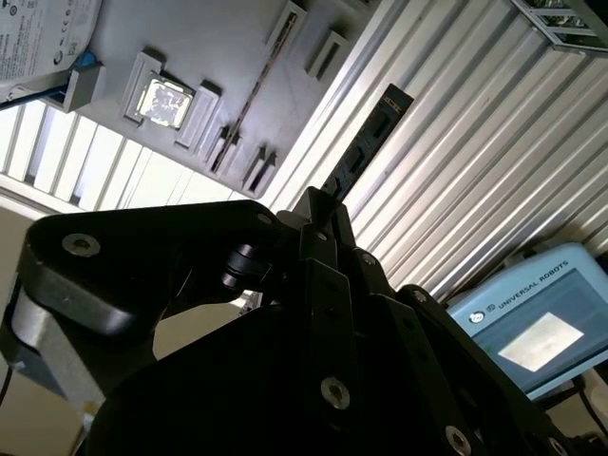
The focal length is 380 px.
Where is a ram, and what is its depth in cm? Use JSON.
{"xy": [369, 138], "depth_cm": 13.8}
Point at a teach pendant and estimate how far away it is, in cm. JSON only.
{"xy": [532, 328], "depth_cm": 41.9}
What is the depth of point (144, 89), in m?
0.285
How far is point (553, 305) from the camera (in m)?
0.401
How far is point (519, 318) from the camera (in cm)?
40.8
